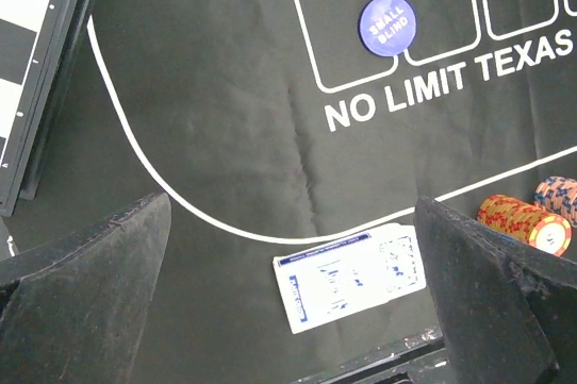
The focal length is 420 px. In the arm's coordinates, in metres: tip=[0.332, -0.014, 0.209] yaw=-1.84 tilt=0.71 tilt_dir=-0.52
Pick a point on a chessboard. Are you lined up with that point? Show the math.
Chessboard: at (6, 35)
Where the gripper would land if lowered straight down: (242, 131)
Offset right in the image: about -0.147 m
Offset up in the image: about 0.068 m
Image right, in the arm's axes = (cos(yaw), sin(yaw)) = (cos(-1.84), sin(-1.84)) = (-0.266, -0.964)
Image up, in the arm's axes = (-sin(yaw), cos(yaw)) = (0.964, -0.266)
Move = offset right * image right + offset up * image up = -0.147 * (-0.266, -0.964) + 0.068 * (0.964, -0.266) = (0.105, 0.124) m
Goal = tip + move = (0.332, -0.014) + (0.105, 0.124) = (0.437, 0.110) m
Distance to move = sqrt(0.105^2 + 0.124^2) = 0.162 m
Lined up (within 0.02 m)? 0.162 >= 0.02, so no
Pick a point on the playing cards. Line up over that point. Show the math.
Playing cards: at (352, 274)
Where the gripper would land if lowered straight down: (242, 131)
Offset right in the image: about 0.092 m
Offset up in the image: about -0.125 m
Image right, in the arm's axes = (cos(yaw), sin(yaw)) = (cos(-1.84), sin(-1.84)) = (-0.266, -0.964)
Image up, in the arm's axes = (-sin(yaw), cos(yaw)) = (0.964, -0.266)
Move = offset right * image right + offset up * image up = 0.092 * (-0.266, -0.964) + (-0.125) * (0.964, -0.266) = (-0.145, -0.055) m
Goal = tip + move = (0.332, -0.014) + (-0.145, -0.055) = (0.187, -0.069) m
Distance to move = sqrt((-0.145)^2 + (-0.055)^2) = 0.155 m
Already lined up (within 0.02 m)? 0.155 >= 0.02, so no
